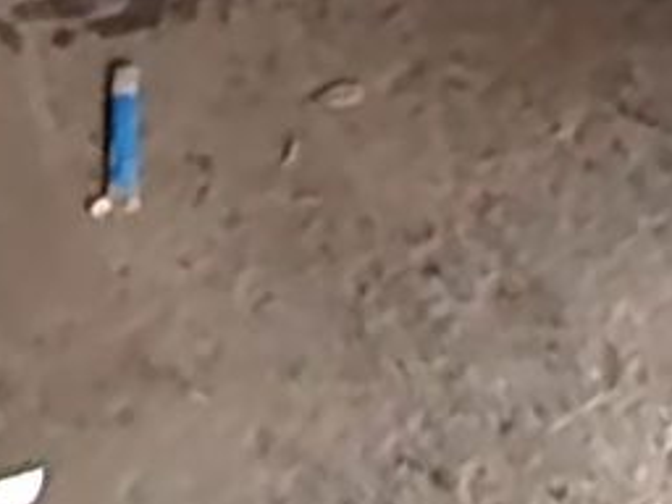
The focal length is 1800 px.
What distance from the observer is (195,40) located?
0.523 meters

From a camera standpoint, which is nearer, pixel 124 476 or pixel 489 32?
pixel 124 476

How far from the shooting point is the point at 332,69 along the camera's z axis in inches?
20.61

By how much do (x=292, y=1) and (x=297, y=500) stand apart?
0.148m

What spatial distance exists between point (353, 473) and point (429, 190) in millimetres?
84

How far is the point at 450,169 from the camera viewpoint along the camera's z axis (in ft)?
1.680

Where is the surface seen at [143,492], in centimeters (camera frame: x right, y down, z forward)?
(-5.1, 6.3, 47.5)

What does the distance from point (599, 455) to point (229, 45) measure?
6.17 inches

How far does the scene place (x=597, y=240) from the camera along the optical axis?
1.662 ft

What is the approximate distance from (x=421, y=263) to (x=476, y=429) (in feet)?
0.158

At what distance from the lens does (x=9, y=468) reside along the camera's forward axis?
0.475m

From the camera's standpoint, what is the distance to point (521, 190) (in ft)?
1.674

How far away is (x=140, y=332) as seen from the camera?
49.1cm

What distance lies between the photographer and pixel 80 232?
0.501 meters

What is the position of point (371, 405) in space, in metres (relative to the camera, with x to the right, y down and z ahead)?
(0.009, 0.041, 0.487)

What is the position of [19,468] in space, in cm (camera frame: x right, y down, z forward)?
(-8.4, 5.7, 47.5)

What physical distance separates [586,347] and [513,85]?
80 mm

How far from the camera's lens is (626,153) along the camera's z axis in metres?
0.514

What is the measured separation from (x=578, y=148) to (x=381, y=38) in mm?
66
